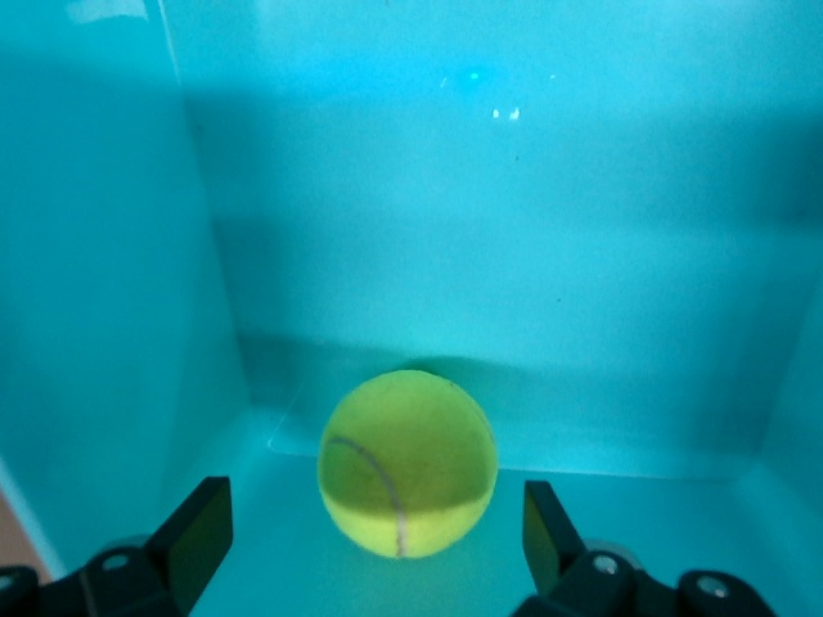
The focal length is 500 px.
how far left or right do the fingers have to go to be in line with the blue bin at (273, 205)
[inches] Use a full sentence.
For the fingers to line up with the blue bin at (273, 205), the hand should shift 1.6 in left.
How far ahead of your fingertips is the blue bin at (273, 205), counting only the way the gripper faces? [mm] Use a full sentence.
The forward distance from the fingertips along the approach axis to the blue bin at (273, 205) is 31 mm.
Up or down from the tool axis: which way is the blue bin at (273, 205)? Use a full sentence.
For pointing at the blue bin at (273, 205), the required vertical shift in the end effector's frame is up.
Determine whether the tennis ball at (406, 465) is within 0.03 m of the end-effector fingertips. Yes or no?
Yes.
